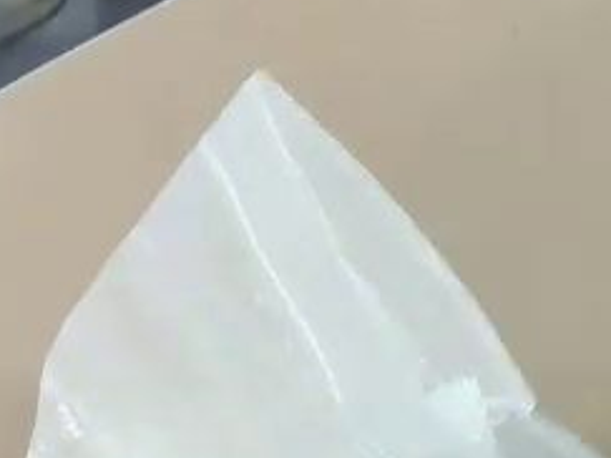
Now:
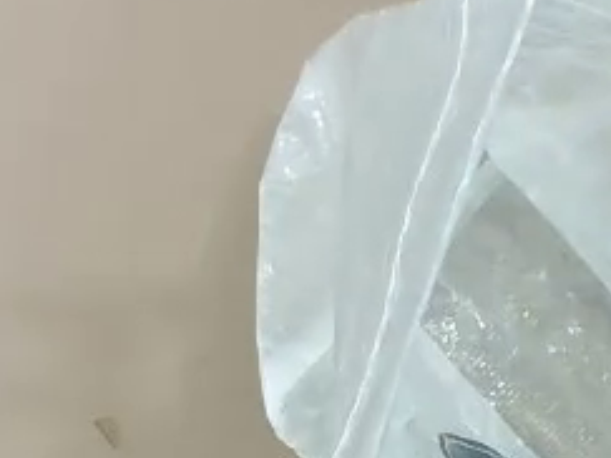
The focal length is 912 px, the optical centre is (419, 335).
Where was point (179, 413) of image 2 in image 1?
out of view
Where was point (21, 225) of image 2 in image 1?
out of view
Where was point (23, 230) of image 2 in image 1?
out of view
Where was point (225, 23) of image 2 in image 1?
out of view
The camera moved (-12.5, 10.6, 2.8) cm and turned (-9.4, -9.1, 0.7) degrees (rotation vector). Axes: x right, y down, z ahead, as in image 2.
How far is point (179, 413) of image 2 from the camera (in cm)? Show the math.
Same point in image 1: out of view, so can't triangulate
Depth ≈ 35.1 cm
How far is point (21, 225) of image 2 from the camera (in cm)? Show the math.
Same point in image 1: out of view, so can't triangulate
Depth ≈ 34.2 cm
